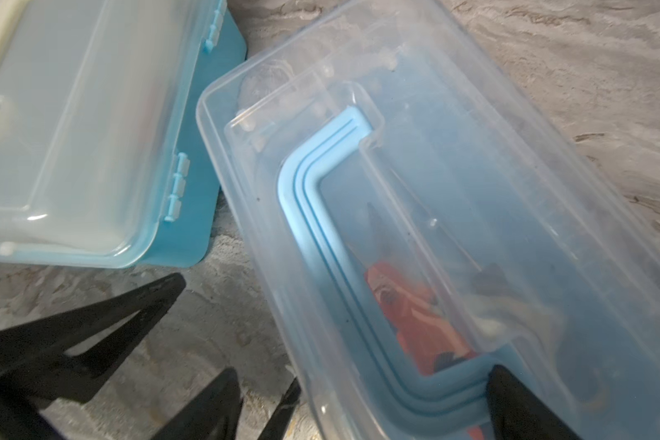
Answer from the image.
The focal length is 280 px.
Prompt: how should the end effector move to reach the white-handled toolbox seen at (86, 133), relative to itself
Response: 176 millimeters left, 60 millimeters up and 116 millimeters forward in the gripper frame.

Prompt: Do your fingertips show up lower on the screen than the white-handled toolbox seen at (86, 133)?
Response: Yes.

